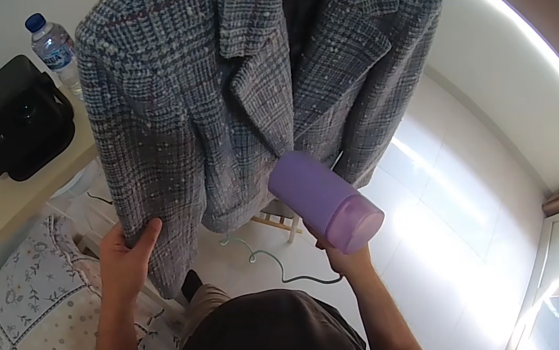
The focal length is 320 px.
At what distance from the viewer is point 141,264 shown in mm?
374

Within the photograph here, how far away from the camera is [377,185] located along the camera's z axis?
156.3 centimetres

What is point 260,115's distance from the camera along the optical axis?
359mm

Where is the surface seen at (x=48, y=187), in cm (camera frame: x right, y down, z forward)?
(-43.1, 0.7, 49.3)

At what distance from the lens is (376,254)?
4.832 ft

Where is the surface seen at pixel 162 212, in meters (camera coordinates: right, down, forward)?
(-0.153, 0.047, 0.399)

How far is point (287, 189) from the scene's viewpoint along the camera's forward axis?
46.5 centimetres

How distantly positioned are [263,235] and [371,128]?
1.081m

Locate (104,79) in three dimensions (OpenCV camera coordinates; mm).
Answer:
(-131, -82, 219)

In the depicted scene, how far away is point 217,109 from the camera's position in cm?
31.2

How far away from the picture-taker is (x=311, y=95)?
40.7 cm

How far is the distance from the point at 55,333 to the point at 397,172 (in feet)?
5.454

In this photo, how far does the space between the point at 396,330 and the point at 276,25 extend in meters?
0.400

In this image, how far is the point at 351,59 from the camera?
34.5 cm

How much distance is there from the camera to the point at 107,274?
0.359 metres
